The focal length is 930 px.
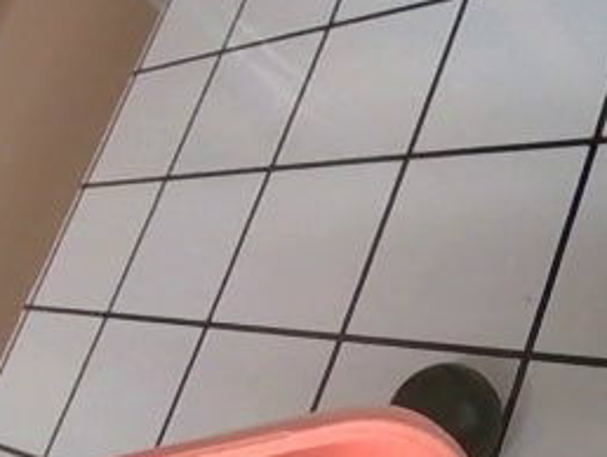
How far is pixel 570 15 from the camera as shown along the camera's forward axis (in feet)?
1.512

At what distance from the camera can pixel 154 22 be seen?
0.761 m

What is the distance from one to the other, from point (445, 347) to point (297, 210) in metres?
0.144

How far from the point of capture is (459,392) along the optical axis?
0.364 meters

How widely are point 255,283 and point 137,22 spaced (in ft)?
1.267

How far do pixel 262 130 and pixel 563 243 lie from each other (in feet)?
0.775

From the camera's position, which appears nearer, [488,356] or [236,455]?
[236,455]

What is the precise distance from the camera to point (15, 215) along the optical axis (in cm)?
72.6

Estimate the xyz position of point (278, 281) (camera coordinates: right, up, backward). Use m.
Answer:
(-0.014, -0.029, -0.495)

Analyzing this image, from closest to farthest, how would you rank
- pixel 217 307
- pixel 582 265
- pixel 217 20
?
pixel 582 265, pixel 217 307, pixel 217 20

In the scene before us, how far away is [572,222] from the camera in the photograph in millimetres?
395

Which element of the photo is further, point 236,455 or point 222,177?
point 222,177

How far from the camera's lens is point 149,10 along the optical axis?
823 millimetres

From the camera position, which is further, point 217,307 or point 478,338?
point 217,307

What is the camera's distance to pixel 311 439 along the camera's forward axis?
9.7 cm

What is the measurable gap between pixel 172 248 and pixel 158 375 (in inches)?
3.57

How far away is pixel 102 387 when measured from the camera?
0.549m

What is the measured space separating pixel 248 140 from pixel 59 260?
0.176 m

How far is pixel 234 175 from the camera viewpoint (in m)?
0.573

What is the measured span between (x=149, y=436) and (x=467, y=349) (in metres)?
0.195

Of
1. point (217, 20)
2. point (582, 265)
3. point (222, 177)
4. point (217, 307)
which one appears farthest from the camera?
point (217, 20)

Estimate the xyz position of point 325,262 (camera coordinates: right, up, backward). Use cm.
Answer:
(1.1, -1.8, -48.0)

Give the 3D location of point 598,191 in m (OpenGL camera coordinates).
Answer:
(0.121, 0.014, -0.396)
